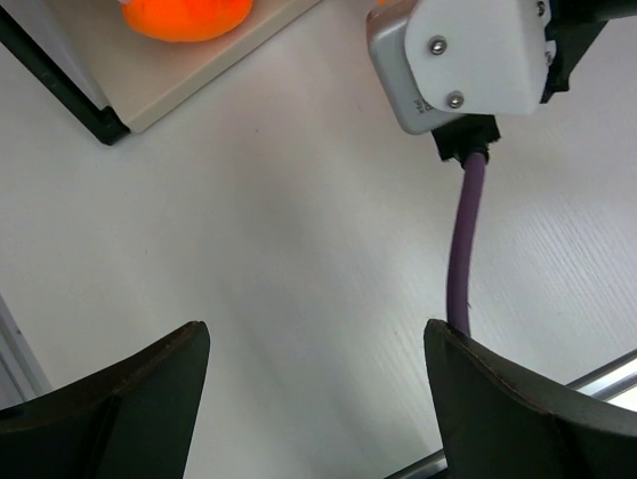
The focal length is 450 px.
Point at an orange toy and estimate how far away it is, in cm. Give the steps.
Position in the image: (164, 20)
Edges: (127, 21), (242, 21)
Apparent size = 242 − 127 = 115 px
Actual size ≈ 7.7 cm
Depth = focal length × actual size ÷ apparent size = 450 × 7.7 ÷ 115 = 30.1 cm
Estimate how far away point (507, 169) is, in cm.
34.6
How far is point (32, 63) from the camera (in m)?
0.31
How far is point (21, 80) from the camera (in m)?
0.38
